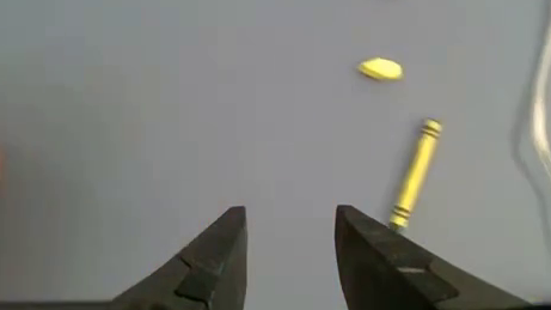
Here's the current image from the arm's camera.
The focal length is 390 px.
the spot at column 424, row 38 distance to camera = 28.6 centimeters
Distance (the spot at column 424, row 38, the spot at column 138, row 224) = 23.2 centimeters
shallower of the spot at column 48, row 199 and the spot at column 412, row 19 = The spot at column 48, row 199
